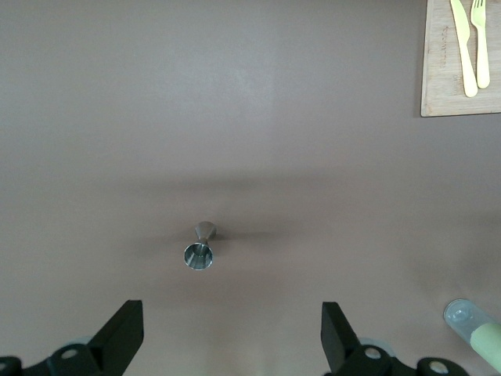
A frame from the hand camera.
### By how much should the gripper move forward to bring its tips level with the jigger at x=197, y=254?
13.0 in.

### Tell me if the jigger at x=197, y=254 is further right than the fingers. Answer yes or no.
No.

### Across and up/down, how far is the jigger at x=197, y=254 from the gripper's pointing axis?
Left by 3.2 in; down by 2.8 in.

